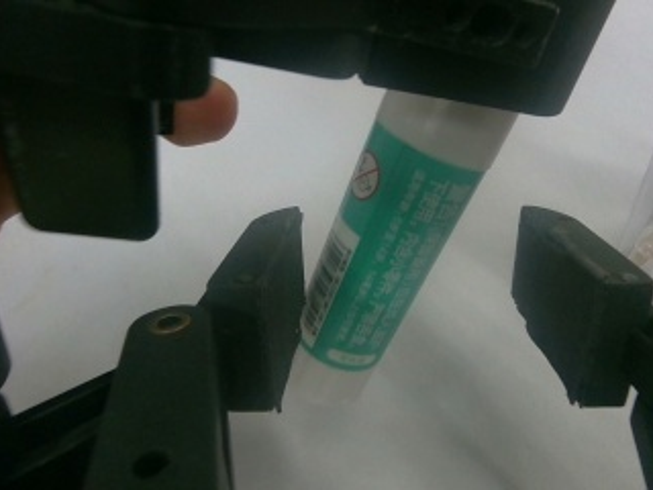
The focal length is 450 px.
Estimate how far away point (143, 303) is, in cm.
19.1
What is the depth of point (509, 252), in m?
0.173
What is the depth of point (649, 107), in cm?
20.4
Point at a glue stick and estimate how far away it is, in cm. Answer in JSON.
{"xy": [435, 139], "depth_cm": 7.8}
